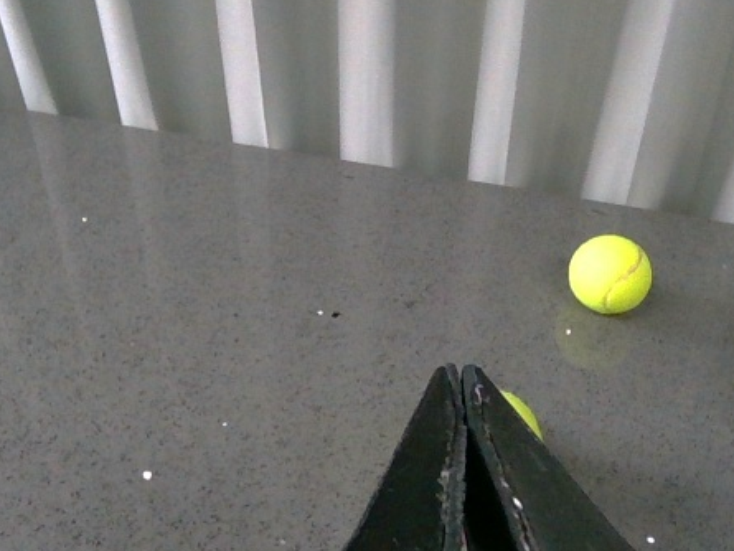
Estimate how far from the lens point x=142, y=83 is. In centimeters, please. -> 80.3
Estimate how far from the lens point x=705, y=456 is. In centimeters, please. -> 43.1
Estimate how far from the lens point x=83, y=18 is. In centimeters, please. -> 77.1
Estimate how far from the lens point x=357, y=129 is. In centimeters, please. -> 75.1
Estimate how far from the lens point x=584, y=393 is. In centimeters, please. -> 47.5
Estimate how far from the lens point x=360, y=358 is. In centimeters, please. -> 49.8
